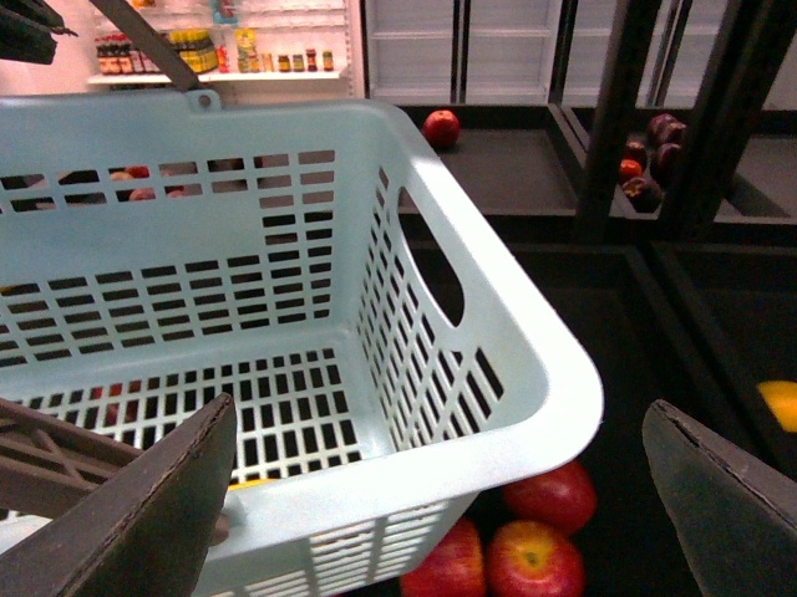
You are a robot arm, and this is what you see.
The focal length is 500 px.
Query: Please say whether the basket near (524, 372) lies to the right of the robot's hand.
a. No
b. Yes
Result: b
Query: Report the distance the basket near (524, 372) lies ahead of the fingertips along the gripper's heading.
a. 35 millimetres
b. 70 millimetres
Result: b
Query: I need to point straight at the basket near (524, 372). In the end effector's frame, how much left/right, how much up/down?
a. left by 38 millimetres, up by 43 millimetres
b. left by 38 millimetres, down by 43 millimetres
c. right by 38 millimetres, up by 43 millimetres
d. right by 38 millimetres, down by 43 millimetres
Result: d
